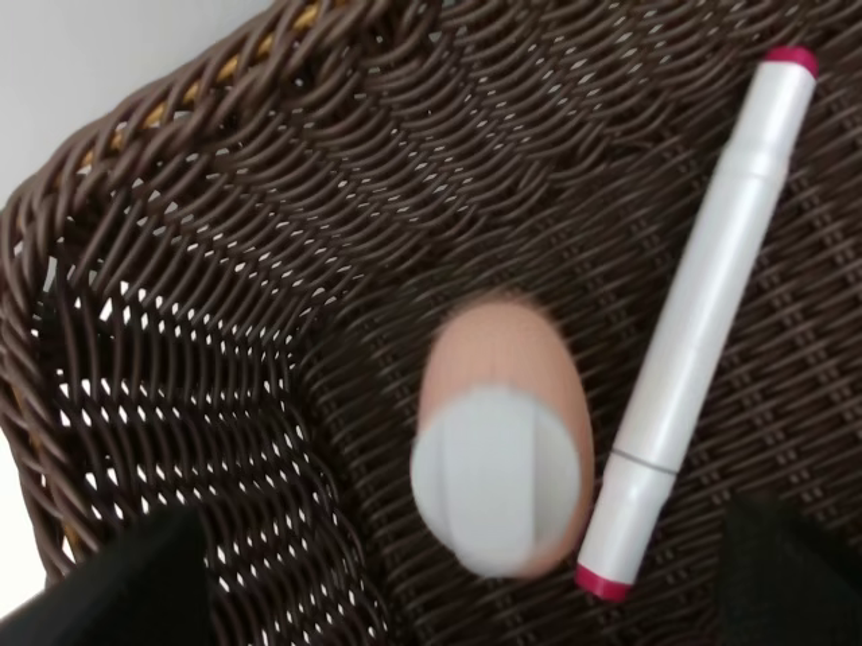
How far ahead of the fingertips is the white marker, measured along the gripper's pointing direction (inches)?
Around 3.9 inches.
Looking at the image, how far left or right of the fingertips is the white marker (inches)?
Right 2.6 inches.
